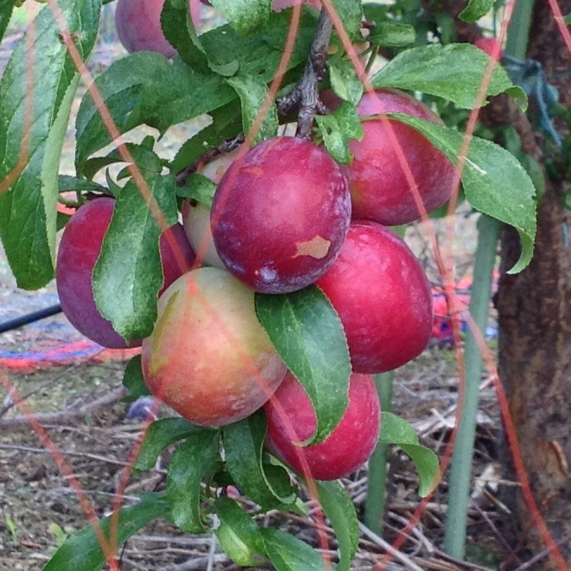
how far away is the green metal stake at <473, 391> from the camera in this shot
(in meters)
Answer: 0.745 m
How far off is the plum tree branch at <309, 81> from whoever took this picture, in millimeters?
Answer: 436 mm
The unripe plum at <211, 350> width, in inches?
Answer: 1.8 in
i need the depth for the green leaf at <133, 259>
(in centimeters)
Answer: 42.0 cm
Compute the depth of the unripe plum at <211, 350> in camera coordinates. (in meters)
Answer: 0.433 m
